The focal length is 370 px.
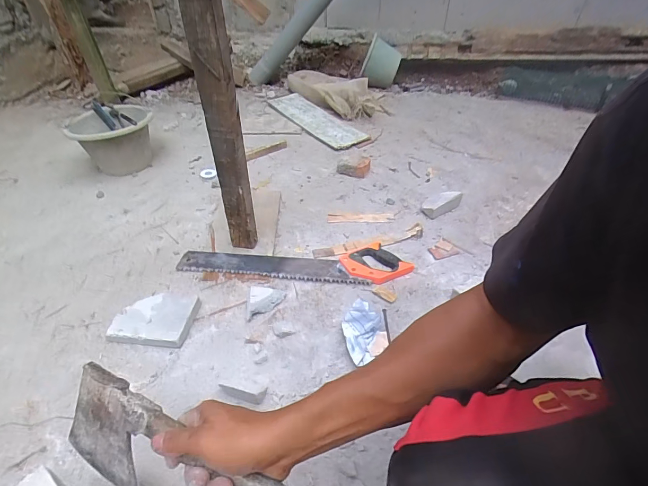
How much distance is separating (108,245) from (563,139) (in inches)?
61.35

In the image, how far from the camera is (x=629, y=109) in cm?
23.1

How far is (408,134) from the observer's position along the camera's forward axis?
1.410 metres

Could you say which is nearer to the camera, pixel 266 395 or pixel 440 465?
pixel 440 465

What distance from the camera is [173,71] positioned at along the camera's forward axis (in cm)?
173.8

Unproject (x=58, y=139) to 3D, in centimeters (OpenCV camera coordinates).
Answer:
(-98.0, -38.0, 135.3)

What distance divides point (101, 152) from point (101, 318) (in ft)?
2.067

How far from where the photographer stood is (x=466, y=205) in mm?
1059

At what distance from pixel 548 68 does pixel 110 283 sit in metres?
2.036

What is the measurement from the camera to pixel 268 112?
60.84 inches

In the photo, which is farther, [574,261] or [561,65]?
[561,65]

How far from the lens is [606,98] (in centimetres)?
153.2

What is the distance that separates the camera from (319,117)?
149.3cm

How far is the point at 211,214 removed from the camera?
105.8 centimetres

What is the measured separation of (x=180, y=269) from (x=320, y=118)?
0.893 m

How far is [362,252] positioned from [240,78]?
1299mm

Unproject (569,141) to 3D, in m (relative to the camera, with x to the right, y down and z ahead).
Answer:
(0.909, -0.376, 1.358)

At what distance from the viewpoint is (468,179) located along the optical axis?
1.196 m

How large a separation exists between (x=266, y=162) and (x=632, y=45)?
1781 millimetres

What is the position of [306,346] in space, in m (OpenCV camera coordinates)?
(-0.035, 0.205, 0.730)

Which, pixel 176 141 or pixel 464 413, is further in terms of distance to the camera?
pixel 176 141

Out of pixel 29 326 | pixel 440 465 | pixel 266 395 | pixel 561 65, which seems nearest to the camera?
pixel 440 465

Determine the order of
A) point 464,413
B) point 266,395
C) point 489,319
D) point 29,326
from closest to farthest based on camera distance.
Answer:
1. point 464,413
2. point 489,319
3. point 266,395
4. point 29,326
